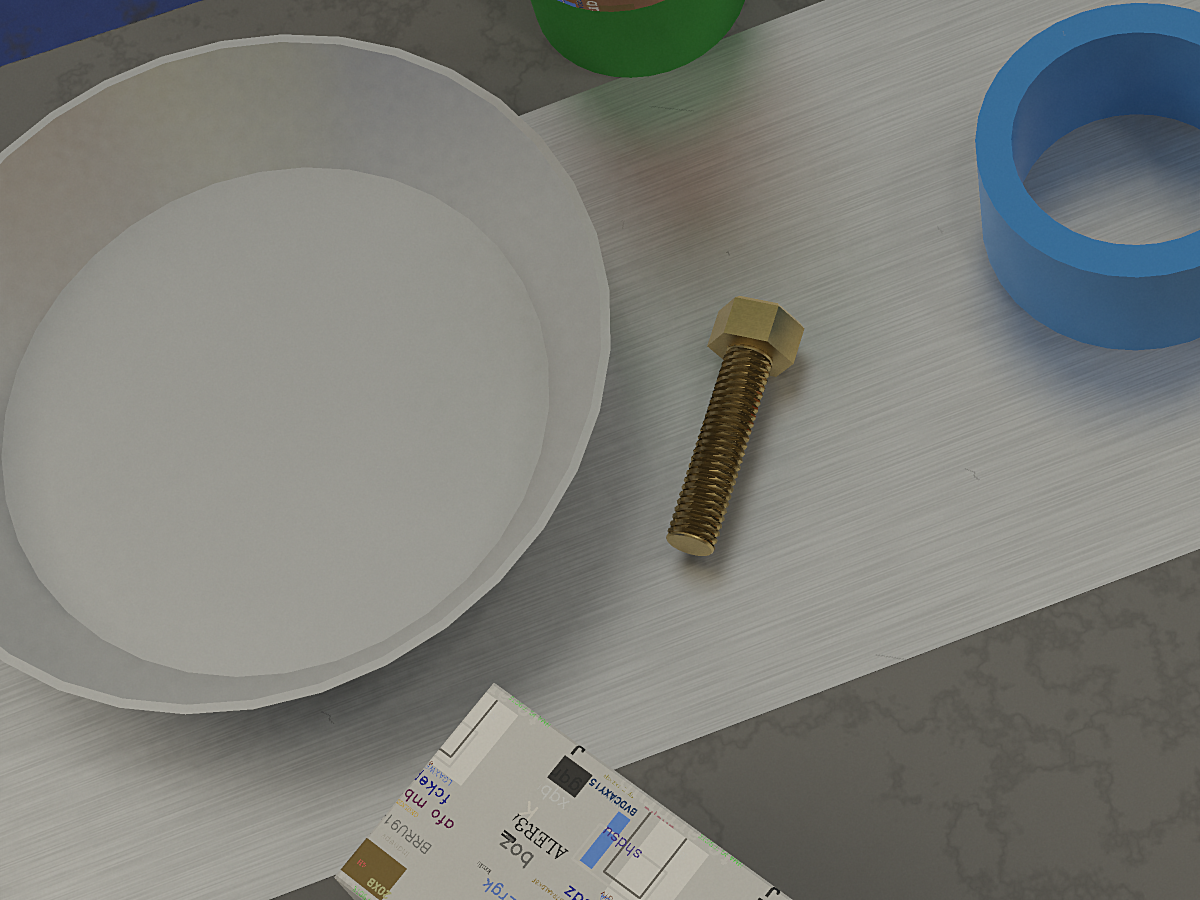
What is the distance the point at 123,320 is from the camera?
91.8 cm

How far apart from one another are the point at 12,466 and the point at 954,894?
34.1cm

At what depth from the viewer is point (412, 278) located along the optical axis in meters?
0.906

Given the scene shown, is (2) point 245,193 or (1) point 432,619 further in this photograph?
(2) point 245,193

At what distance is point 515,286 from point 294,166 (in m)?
0.095

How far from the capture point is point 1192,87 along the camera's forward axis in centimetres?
86.6

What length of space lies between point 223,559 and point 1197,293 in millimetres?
318

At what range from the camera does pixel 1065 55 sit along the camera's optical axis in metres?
0.851

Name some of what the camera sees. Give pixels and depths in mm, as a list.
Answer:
- bolt (731, 414): 848 mm

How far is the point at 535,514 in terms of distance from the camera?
2.707 feet

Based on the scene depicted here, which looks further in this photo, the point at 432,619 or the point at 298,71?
the point at 298,71

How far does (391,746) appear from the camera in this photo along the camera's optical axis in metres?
0.840

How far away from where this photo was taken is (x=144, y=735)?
0.856 metres

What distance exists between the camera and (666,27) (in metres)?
0.907

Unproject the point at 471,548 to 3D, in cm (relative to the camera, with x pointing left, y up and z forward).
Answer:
(4.1, -3.1, 86.0)

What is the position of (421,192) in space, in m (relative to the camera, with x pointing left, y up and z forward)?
(0.060, 0.087, 0.920)

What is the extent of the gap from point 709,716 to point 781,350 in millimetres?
118

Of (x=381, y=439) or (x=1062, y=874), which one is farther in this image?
(x=381, y=439)
